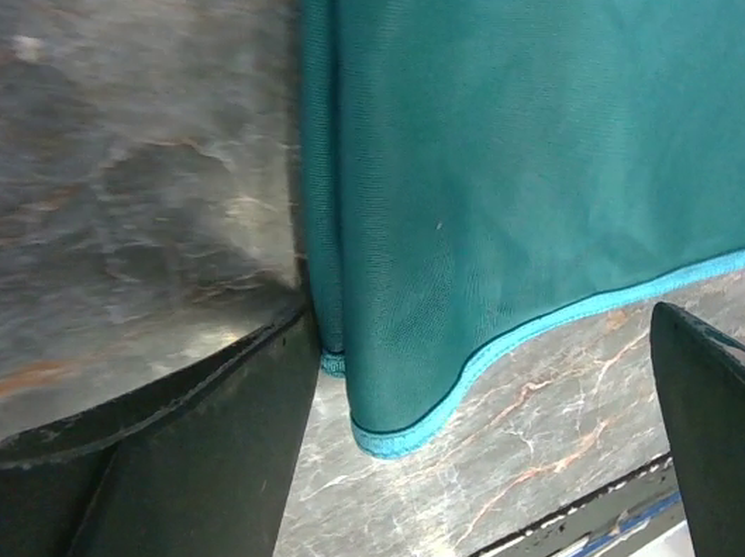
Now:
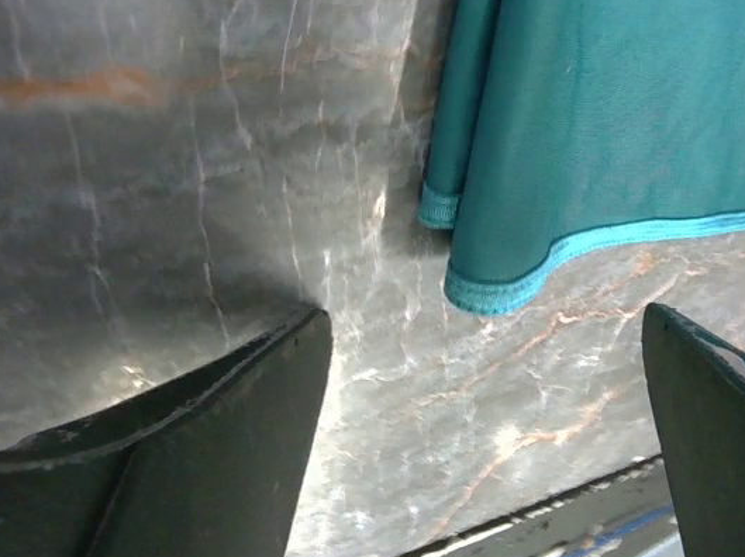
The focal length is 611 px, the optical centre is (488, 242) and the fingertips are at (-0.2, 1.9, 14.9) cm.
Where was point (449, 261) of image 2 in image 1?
[350, 415]
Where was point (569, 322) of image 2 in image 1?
[542, 387]
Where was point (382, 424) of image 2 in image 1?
[364, 507]
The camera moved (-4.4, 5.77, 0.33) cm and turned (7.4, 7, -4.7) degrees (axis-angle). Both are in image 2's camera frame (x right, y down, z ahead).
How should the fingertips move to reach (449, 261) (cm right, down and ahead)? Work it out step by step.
Same point in image 1: (350, 415)
Lens distortion: small
Without the rotation = (350, 415) rotated by (-7.4, -7, 4.7) degrees = (242, 496)
Shift in y = 496 − 261 = 235 px
Pixels from centre = 496 − 242 = 254 px
Depth = (focal length × move down − pixels from centre × move ahead) ÷ shift = (611 × 5.77 − 254 × 0.33) ÷ 235 = (3525.47 − 83.82) ÷ 235 = 3441.65 ÷ 235 = 14.6 cm
Right of the camera = (x − centre x) × depth ÷ focal length = (449 − 488) × 14.6 ÷ 611 = -0.9 cm
Down from the camera = (y − centre y) × depth ÷ focal length = (261 − 242) × 14.6 ÷ 611 = 0.5 cm
From the fingertips = (right, down, depth) − fingertips = (-0.9, 0.5, 14.6) − (-0.2, 1.9, 14.9) = (-0.7, -1.4, -0.3) cm
Would closing now pinch that exact spot? maybe
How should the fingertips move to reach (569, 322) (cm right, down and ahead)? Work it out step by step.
Same point in image 1: (542, 387)
Lens distortion: small
Without the rotation = (542, 387) rotated by (-7.4, -7, 4.7) degrees = (452, 474)
Shift in y = 474 − 322 = 152 px
Pixels from centre = 474 − 242 = 232 px
Depth = (focal length × move down − pixels from centre × move ahead) ÷ shift = (611 × 5.77 − 232 × 0.33) ÷ 152 = (3525.47 − 76.56) ÷ 152 = 3448.91 ÷ 152 = 22.7 cm
Right of the camera = (x − centre x) × depth ÷ focal length = (569 − 488) × 22.7 ÷ 611 = 3.0 cm
Down from the camera = (y − centre y) × depth ÷ focal length = (322 − 242) × 22.7 ÷ 611 = 3.0 cm
From the fingertips = (right, down, depth) − fingertips = (3.0, 3.0, 22.7) − (-0.2, 1.9, 14.9) = (3.2, 1.1, 7.8) cm
Would closing now pinch that exact spot? no
